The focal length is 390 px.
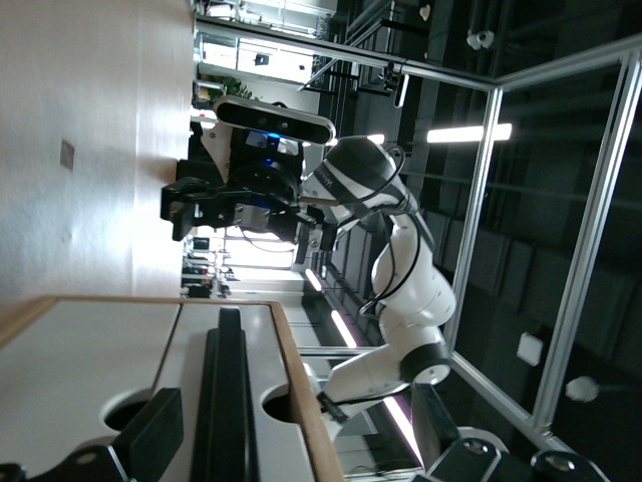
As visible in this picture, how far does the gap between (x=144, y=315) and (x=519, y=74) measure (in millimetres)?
1642

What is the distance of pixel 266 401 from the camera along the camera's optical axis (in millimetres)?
229

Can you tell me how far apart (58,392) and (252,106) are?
0.287m

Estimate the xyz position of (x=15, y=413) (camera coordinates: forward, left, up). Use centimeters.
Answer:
(19.1, 15.3, -8.3)

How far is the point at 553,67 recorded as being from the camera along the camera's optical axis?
1.356 metres

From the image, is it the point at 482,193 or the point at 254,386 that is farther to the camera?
the point at 482,193

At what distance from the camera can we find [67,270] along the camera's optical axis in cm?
38.8

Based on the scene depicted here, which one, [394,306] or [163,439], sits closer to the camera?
[163,439]

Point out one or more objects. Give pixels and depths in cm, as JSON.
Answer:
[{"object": "handle", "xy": [228, 402], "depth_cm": 16.9}]

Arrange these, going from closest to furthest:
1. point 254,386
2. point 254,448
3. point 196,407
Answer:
1. point 254,448
2. point 196,407
3. point 254,386

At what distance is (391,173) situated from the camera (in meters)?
0.543

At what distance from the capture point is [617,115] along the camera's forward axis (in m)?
1.248

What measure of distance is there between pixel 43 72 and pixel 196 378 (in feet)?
0.909

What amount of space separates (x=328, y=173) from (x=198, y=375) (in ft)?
1.162

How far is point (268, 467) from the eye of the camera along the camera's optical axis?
171 millimetres

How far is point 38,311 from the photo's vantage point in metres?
0.305

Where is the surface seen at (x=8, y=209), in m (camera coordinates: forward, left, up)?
(0.276, 0.226, 0.026)

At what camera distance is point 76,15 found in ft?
1.199
